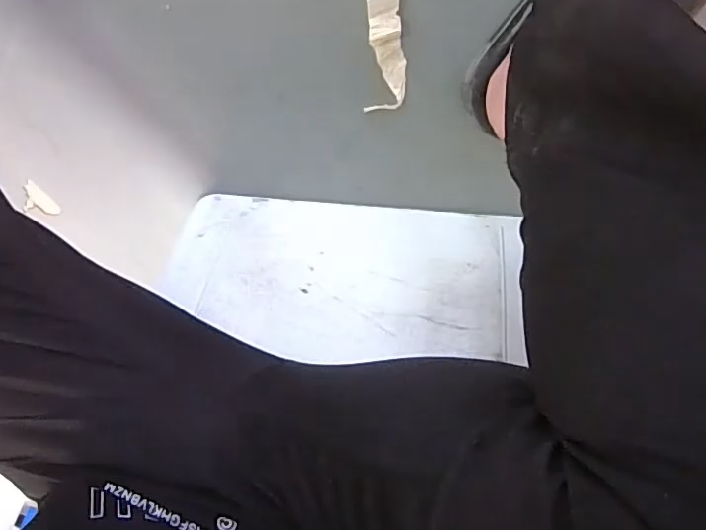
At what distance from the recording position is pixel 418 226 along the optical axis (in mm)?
593

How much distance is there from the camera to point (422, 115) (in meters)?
0.526

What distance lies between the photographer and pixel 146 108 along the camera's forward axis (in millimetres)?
571

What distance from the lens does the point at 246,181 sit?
0.624 metres

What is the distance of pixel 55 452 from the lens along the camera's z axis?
0.370m

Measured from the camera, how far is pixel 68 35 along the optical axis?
1.695 feet

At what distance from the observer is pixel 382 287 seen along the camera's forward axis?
0.545 meters

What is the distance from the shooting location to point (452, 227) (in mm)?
589

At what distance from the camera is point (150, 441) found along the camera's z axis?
0.353 meters

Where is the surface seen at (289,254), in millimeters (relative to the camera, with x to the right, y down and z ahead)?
(-60, -10, 574)
